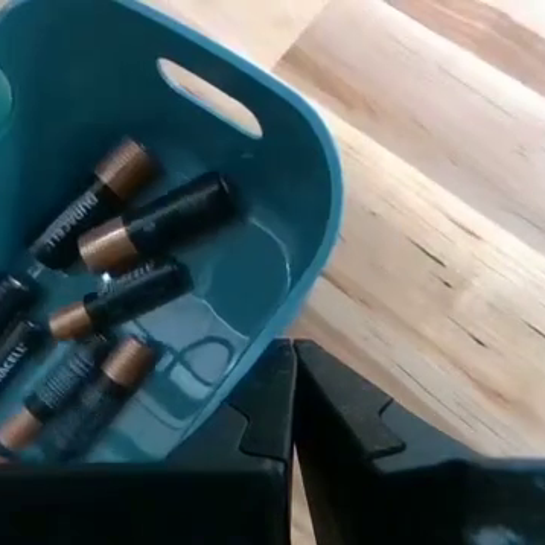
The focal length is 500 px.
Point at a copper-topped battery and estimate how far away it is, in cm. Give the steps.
Position in the image: (195, 207)
Edges: (84, 263), (230, 191)
Size in pixels = √((230 - 84)² + (263 - 191)²) = 163 px
True size ≈ 4.8 cm
Depth = focal length × true size / size in pixels = 500 × 4.8 / 163 = 14.7 cm
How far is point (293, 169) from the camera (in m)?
0.126
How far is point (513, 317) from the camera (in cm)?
15.0
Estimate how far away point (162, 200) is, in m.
0.148
